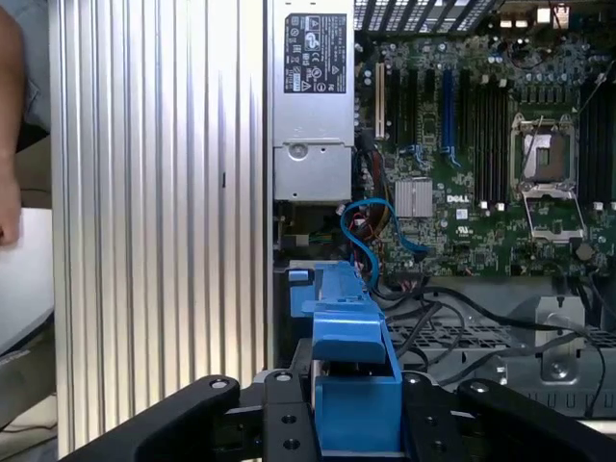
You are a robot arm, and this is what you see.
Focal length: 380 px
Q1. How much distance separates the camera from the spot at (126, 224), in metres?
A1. 0.47 metres

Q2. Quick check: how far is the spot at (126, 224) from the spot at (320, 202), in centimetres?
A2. 27 centimetres

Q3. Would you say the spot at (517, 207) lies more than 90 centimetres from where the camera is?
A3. no

